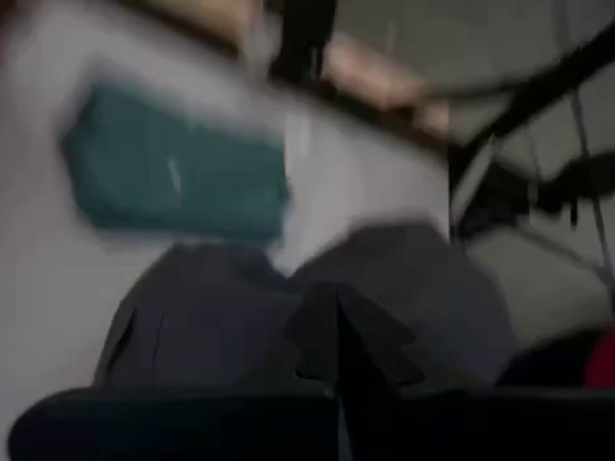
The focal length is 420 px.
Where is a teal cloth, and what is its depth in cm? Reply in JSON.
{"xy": [177, 177], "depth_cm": 54.0}
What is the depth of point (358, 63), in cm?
82.6
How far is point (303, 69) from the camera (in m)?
0.664
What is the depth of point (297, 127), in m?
0.701
